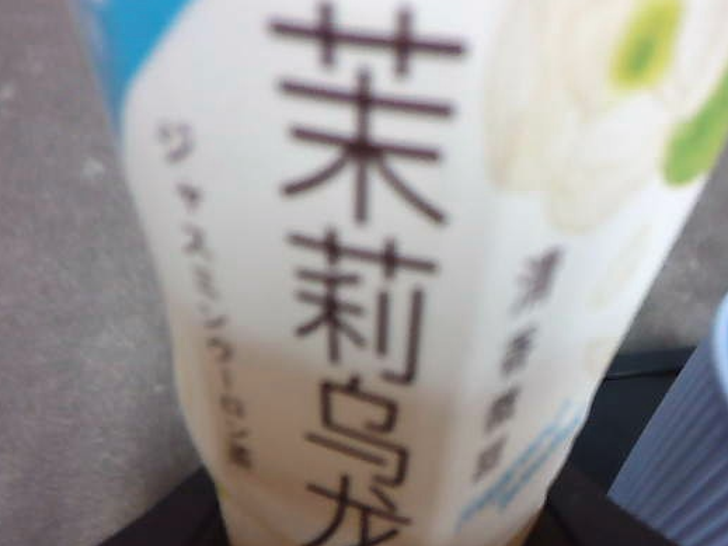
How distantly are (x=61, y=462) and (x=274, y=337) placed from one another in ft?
0.69

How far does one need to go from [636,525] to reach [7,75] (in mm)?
425

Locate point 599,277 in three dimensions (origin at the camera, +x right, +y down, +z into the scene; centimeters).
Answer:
(2.0, 0.0, 5.3)

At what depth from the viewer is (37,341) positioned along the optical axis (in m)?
0.27

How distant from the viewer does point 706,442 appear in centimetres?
14.8

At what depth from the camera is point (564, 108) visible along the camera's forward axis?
4.2cm

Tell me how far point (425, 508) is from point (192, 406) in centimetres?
2.9

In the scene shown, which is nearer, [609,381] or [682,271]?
[609,381]

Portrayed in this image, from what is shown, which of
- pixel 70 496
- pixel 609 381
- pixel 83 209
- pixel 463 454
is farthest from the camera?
pixel 83 209

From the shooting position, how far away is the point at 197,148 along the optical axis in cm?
4.9

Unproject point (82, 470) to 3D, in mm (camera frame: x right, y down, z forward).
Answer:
(-100, 71, 231)

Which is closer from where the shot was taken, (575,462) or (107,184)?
(575,462)

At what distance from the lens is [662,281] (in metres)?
0.33

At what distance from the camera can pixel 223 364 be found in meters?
0.06

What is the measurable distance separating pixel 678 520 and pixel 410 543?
12.6cm

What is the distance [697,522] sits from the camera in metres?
0.16

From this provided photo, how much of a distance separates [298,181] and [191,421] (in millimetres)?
41

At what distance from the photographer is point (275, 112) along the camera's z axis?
44mm

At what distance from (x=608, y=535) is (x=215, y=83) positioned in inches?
2.73

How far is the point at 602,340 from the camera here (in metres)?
0.06

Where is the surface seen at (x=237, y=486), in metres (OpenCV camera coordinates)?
(-0.015, 0.025, 0.075)

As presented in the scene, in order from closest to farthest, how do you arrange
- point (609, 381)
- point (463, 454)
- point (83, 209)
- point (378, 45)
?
point (378, 45) < point (463, 454) < point (609, 381) < point (83, 209)
